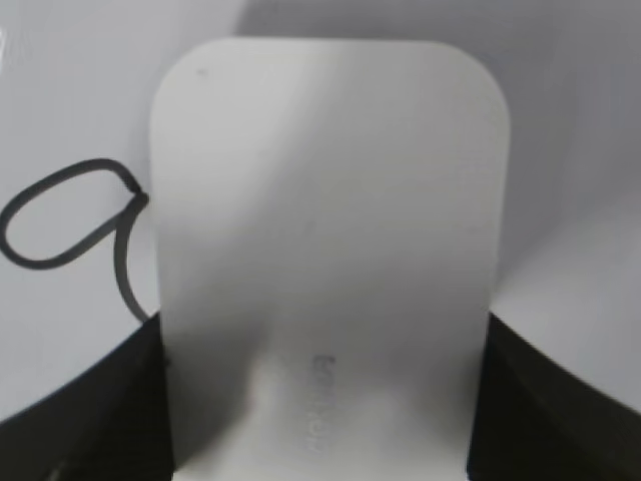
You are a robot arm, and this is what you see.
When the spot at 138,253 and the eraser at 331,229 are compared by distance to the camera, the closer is the eraser at 331,229.
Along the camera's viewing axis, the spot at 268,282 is 0.088 metres out.
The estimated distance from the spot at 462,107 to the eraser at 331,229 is 0.030 metres.
